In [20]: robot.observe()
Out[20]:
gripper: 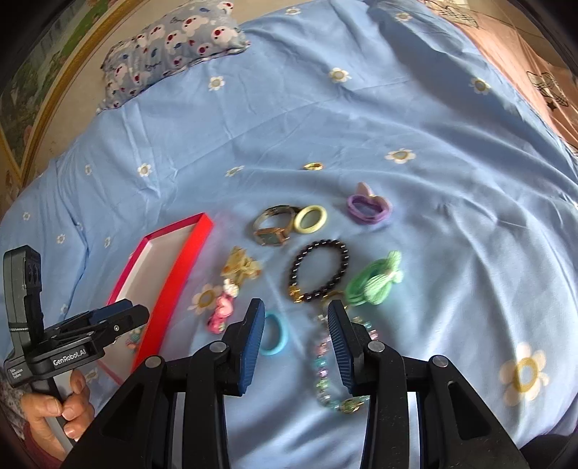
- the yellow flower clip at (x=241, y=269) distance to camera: 23.3 centimetres
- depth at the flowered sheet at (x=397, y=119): 35.8 centimetres
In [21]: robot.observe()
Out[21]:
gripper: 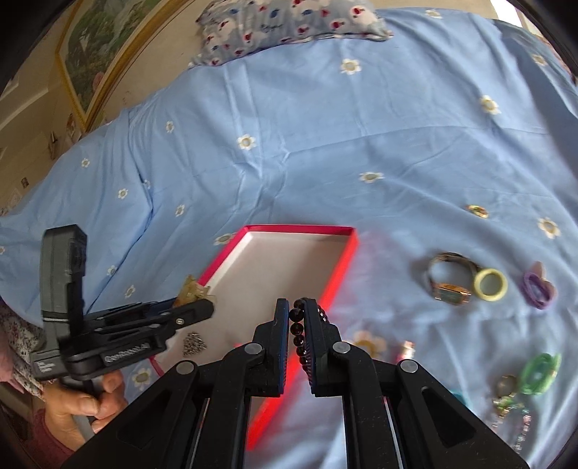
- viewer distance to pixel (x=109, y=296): 50.6 centimetres
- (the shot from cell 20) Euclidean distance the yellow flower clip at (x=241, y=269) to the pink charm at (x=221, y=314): 5.3 centimetres
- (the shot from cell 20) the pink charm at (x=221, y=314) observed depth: 20.6 centimetres
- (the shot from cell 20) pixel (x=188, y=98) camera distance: 46.8 centimetres
